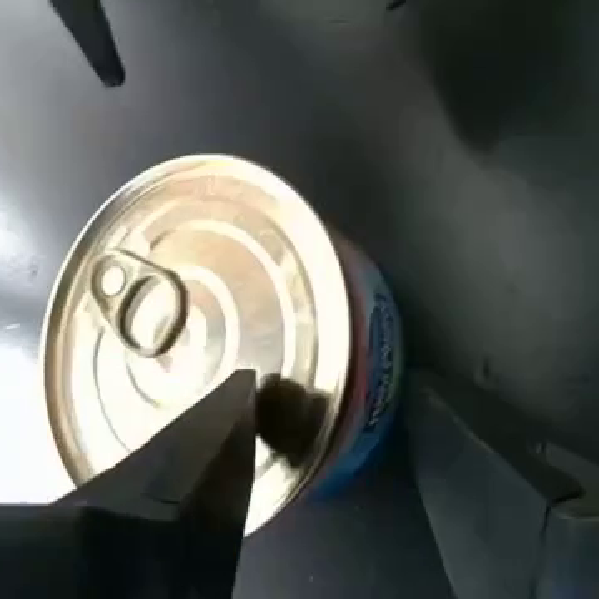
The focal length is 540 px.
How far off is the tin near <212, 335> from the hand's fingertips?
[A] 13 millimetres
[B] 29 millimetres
B
